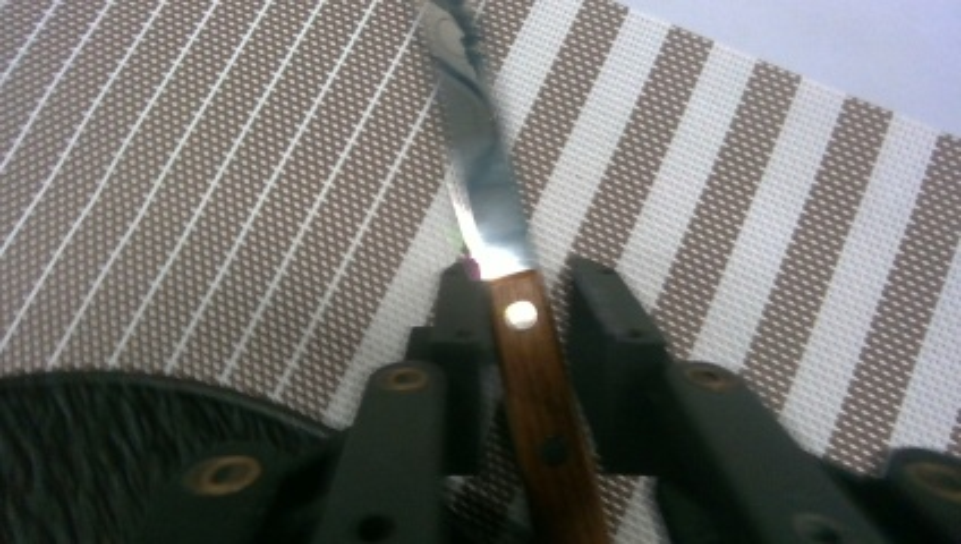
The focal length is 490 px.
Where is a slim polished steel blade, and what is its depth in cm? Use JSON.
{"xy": [481, 187], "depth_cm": 11.1}
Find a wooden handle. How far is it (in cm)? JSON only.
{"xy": [556, 461], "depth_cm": 8.2}
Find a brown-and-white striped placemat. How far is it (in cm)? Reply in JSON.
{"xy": [227, 227], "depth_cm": 11.6}
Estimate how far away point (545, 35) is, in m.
0.123
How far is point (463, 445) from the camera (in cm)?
7.5
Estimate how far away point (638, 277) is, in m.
0.111
